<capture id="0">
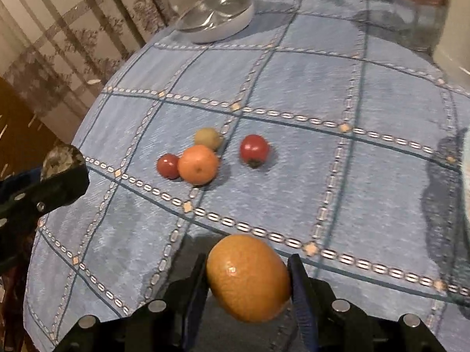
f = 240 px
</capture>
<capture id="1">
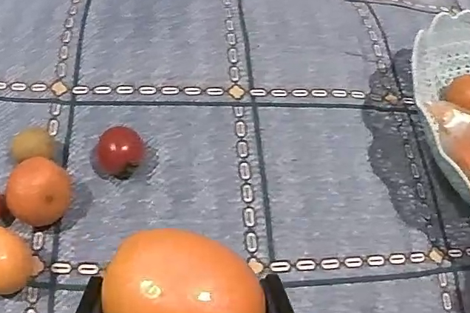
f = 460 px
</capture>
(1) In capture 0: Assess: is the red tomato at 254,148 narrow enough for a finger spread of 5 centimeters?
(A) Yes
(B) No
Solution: A
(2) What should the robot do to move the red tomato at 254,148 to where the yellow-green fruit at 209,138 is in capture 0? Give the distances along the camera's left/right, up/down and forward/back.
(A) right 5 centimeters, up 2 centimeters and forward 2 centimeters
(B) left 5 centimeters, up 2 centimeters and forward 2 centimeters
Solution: B
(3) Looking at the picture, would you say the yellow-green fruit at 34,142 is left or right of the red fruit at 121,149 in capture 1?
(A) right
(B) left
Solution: B
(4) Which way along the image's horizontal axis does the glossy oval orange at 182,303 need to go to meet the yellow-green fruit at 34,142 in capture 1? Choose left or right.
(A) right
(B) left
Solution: B
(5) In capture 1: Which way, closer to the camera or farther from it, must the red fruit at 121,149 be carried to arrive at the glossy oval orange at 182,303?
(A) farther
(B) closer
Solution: B
